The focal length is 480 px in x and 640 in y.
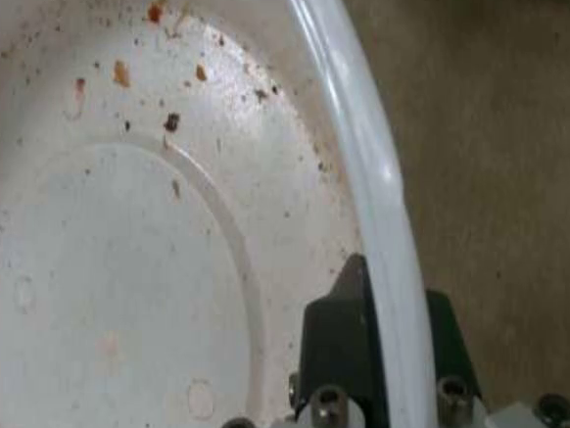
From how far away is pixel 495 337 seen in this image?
0.641 metres

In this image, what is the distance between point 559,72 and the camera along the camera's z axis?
60.8 cm

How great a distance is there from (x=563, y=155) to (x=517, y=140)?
0.060m

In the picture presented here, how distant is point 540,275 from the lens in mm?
615

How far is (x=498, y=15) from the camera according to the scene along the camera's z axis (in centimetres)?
64.7

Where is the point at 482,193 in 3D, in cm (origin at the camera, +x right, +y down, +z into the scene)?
(28.0, -2.1, 65.1)

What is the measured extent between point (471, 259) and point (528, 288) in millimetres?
81

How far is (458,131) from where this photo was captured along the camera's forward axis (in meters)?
0.667

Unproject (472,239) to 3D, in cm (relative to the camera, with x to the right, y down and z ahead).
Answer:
(26.9, 2.8, 65.7)

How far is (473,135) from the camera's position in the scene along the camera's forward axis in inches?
25.89

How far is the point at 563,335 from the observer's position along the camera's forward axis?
0.598 metres

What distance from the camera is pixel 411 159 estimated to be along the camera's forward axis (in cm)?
69.8

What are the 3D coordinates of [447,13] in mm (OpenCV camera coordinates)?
(235, -216, 676)

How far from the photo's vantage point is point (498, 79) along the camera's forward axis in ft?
2.113
